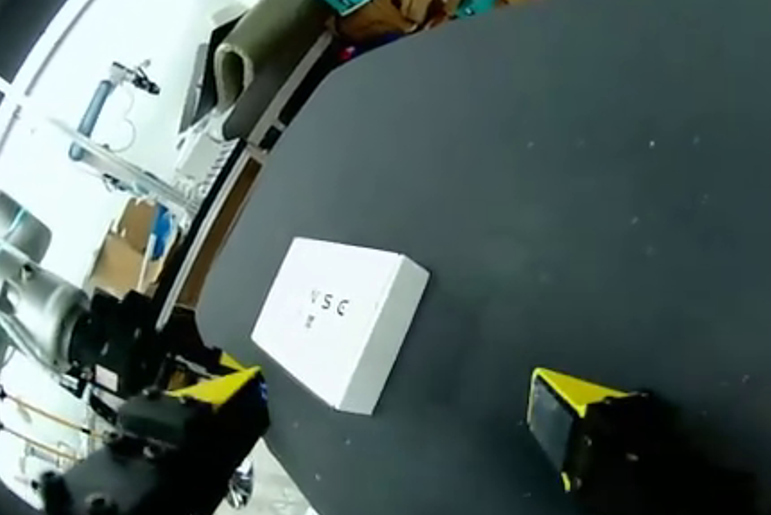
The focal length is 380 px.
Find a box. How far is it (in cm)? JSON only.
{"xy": [337, 320], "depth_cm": 34.2}
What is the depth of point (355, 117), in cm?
64.9
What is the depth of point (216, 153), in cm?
158.7
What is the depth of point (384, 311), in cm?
31.3
